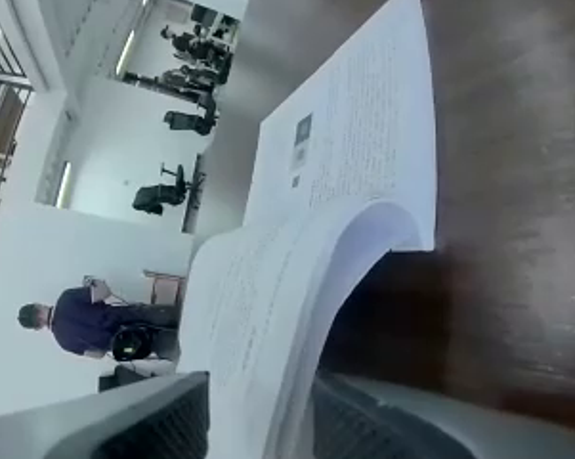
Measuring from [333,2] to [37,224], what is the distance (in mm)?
2665

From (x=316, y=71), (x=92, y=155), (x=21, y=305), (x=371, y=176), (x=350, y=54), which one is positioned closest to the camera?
(x=371, y=176)

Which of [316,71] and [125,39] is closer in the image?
[316,71]

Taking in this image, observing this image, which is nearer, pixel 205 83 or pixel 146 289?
pixel 146 289

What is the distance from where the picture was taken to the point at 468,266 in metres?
0.12

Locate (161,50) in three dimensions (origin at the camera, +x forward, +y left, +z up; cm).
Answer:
(483.8, 241.3, 355.7)

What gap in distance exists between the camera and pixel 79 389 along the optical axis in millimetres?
1890

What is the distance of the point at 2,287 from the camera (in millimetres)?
1687

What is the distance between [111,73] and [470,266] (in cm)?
611.5

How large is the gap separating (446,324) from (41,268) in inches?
107.45

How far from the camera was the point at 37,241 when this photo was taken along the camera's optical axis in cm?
187.2

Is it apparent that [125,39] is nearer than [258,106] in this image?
No

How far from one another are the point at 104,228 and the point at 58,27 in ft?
8.46

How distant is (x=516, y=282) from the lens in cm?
10.3

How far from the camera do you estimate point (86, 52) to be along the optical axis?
3.64 m

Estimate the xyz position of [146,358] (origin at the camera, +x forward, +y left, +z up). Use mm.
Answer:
(1586, 876, -816)

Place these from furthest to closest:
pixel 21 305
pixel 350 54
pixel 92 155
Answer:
pixel 92 155, pixel 21 305, pixel 350 54

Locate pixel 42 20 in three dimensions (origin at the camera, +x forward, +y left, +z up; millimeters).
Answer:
(1900, 2370, 2129)

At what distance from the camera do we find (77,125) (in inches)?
154.38

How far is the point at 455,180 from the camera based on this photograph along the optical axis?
0.446 ft

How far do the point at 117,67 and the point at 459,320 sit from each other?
6.18 meters

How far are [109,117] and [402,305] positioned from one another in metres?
5.45

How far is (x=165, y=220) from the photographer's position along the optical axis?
4.53m
